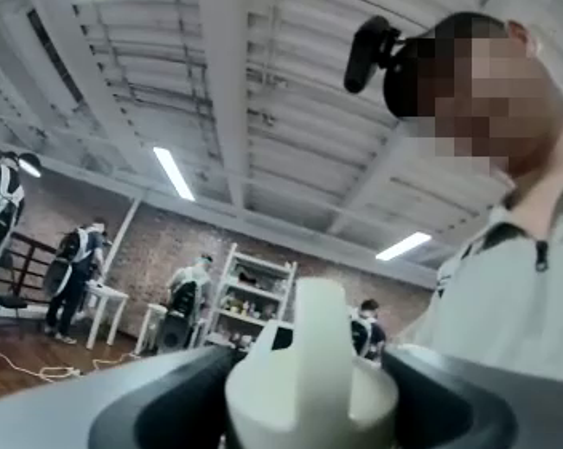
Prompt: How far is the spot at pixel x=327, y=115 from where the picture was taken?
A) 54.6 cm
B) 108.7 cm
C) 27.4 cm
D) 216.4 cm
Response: D

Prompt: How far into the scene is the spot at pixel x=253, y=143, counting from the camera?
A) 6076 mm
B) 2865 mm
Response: B

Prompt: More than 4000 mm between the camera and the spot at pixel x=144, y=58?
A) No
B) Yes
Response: A

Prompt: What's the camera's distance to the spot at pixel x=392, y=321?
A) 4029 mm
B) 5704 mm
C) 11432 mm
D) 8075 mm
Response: A

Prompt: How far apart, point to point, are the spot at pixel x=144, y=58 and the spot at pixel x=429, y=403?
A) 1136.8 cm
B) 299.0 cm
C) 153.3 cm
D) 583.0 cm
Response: B

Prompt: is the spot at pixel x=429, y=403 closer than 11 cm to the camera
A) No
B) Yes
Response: B

